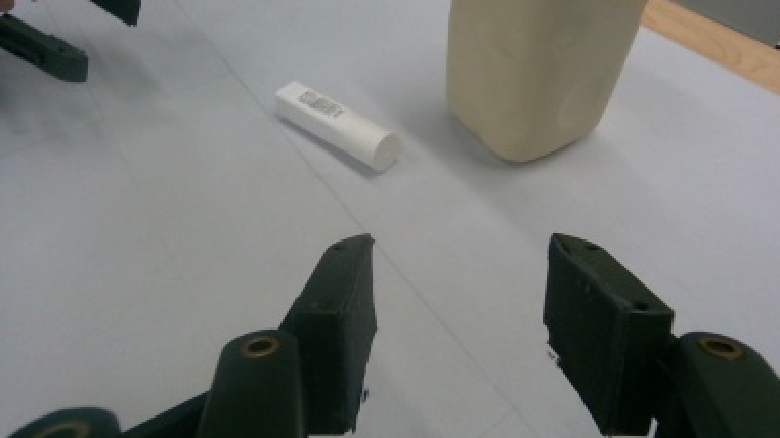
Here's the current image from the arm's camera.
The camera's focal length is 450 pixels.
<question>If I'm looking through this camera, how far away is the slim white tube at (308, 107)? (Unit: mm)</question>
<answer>273 mm</answer>
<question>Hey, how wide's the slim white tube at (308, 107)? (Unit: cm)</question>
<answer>2.2 cm</answer>
